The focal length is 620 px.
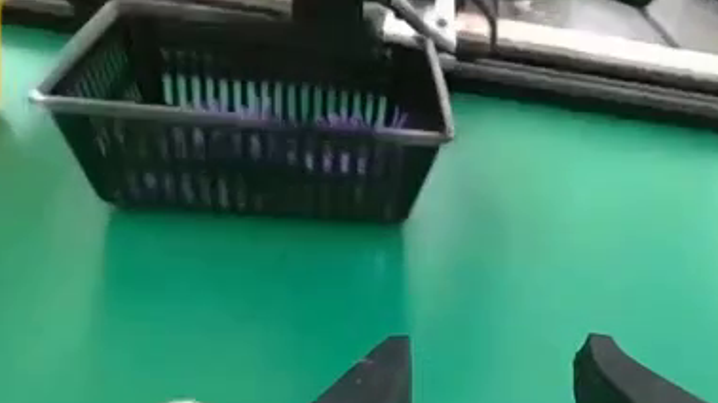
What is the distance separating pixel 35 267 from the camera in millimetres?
255

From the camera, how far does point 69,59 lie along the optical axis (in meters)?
0.267

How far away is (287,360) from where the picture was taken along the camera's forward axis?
22.6cm

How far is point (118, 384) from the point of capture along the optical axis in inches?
8.35

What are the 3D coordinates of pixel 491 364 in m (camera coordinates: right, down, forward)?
(0.052, 0.064, 0.235)

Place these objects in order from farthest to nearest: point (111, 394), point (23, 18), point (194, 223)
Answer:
point (23, 18) > point (194, 223) > point (111, 394)

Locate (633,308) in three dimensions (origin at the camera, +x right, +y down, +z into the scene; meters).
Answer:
(0.126, 0.049, 0.267)

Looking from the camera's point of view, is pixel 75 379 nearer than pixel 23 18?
Yes

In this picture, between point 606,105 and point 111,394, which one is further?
point 606,105

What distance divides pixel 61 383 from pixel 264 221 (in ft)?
0.361

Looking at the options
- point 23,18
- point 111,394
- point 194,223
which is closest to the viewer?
point 111,394

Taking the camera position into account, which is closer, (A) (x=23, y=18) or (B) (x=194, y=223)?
(B) (x=194, y=223)

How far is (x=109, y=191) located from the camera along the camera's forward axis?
0.919 ft

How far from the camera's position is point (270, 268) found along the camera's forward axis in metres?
0.266

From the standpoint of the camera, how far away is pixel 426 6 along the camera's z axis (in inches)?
16.70

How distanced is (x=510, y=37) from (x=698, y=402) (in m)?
0.420

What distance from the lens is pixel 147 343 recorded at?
0.227m

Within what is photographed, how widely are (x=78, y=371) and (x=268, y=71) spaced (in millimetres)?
182

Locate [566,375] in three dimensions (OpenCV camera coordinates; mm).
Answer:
(83, 69, 233)

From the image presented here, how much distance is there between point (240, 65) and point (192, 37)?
1.01 inches

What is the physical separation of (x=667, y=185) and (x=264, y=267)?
249mm

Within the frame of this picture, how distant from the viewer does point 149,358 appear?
221 mm

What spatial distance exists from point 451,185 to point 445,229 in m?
0.040
